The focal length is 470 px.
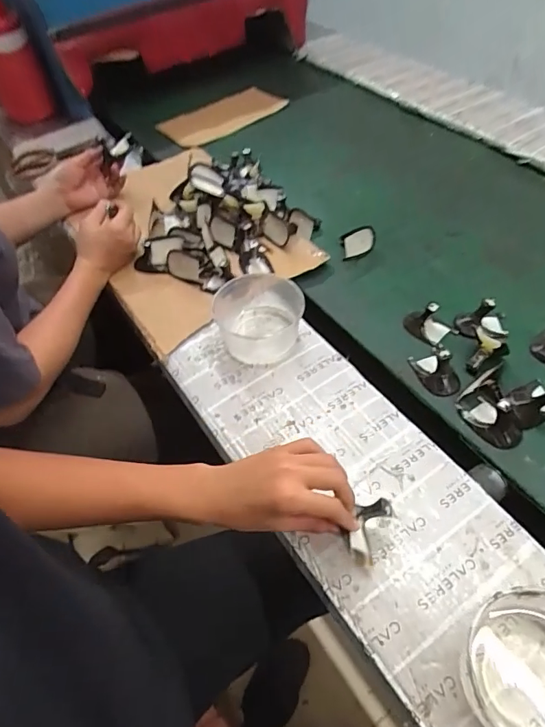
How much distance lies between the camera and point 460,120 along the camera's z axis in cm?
105.2

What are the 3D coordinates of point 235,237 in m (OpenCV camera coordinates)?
(-0.061, -0.209, 0.774)

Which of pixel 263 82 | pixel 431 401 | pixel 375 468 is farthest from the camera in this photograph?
pixel 263 82

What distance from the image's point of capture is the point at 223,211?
83.0cm

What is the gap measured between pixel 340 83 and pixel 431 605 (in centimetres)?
131.4

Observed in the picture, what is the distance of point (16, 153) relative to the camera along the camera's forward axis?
3.681ft

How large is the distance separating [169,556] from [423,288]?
536 millimetres

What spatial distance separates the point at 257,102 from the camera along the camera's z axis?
1.189 meters

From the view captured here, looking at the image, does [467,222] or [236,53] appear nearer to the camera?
[467,222]

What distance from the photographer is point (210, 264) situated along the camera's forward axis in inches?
28.84

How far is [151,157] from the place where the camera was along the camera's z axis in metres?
1.082

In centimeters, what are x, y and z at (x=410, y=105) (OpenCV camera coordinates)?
(32.2, -60.0, 108.4)

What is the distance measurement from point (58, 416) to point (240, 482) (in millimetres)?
390

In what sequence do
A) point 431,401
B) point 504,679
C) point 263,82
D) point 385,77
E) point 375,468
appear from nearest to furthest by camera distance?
1. point 504,679
2. point 375,468
3. point 431,401
4. point 385,77
5. point 263,82

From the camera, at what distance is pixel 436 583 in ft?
1.448

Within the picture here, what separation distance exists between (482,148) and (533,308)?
1.615 feet

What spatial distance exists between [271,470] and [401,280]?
0.433m

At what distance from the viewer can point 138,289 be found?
74.1 centimetres

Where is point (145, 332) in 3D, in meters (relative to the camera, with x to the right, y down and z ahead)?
(-0.184, -0.044, 0.674)

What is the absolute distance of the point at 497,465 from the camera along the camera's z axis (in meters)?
0.537

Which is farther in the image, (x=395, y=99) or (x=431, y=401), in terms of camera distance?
(x=395, y=99)

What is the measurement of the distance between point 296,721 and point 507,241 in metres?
1.109

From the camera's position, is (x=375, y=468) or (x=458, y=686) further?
(x=375, y=468)
